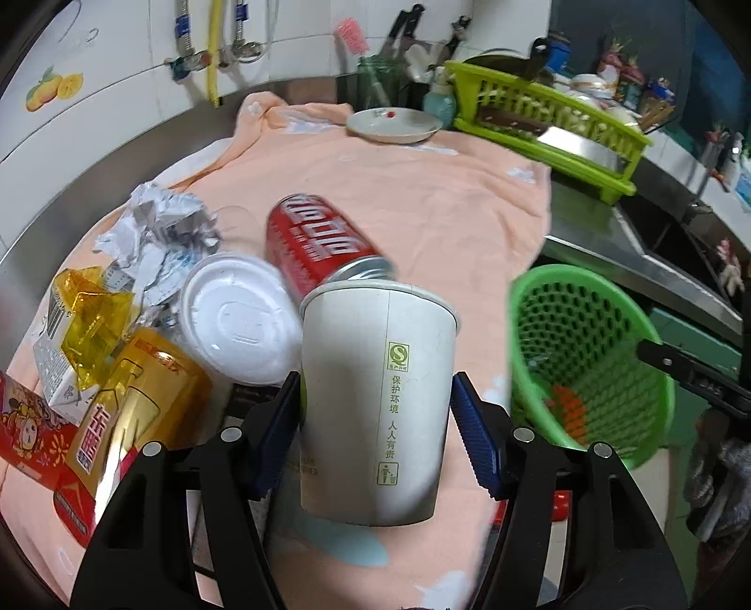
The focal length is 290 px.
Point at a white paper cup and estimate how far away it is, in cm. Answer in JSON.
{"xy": [375, 403], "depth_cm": 8.7}
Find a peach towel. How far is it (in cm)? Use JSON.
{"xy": [422, 211], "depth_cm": 31.2}
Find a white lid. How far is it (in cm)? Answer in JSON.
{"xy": [239, 319], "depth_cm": 17.4}
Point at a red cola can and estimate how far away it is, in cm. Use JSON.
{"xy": [319, 244], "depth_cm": 17.3}
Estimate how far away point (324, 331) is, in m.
0.100
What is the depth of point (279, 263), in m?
0.200
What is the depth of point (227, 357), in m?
0.150
